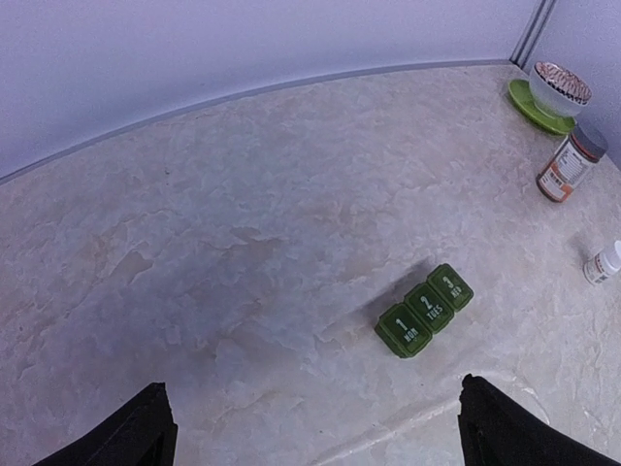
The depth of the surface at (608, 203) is 40.0 centimetres.
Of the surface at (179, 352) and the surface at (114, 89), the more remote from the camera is the surface at (114, 89).
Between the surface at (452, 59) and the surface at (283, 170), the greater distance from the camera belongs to the surface at (452, 59).
